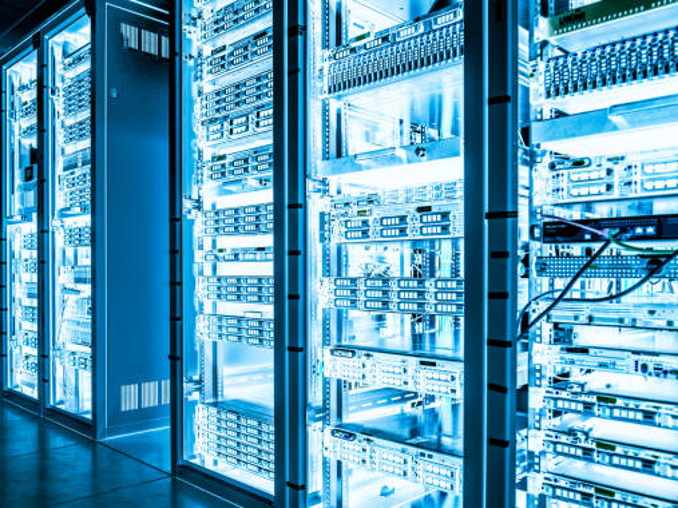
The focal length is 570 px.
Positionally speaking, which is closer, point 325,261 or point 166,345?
point 325,261

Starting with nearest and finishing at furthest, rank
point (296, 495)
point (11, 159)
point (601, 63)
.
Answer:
1. point (601, 63)
2. point (296, 495)
3. point (11, 159)

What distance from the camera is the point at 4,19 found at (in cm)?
526

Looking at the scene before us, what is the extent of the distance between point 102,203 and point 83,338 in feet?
3.30

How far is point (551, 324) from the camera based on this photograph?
1790 mm

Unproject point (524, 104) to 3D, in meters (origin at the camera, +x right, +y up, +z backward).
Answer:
(0.56, 0.45, -1.77)

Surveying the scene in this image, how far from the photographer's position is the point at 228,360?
3.12 metres

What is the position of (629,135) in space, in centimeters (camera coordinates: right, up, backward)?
(80, 33, -164)

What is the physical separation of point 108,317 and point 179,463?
1207 mm

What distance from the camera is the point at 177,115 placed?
10.0ft

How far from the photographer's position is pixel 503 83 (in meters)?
1.73

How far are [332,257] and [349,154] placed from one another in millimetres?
452

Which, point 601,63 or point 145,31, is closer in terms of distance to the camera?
point 601,63

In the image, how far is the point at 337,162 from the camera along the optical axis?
230 cm

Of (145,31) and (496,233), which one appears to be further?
(145,31)

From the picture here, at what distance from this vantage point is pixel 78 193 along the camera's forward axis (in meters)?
4.07

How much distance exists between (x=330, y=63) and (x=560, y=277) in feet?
4.08

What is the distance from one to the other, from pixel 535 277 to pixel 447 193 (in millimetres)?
477

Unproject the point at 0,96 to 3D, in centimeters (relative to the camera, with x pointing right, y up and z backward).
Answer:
(-305, 142, -505)

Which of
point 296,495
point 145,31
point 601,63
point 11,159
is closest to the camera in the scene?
point 601,63

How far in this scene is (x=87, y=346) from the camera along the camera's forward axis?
13.1ft

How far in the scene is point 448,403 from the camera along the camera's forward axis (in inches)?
110

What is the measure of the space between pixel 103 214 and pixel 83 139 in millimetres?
672
